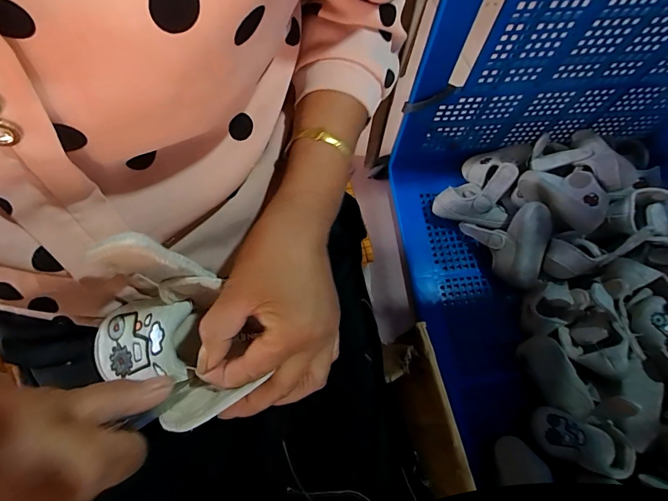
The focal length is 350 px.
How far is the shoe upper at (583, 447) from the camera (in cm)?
55.3
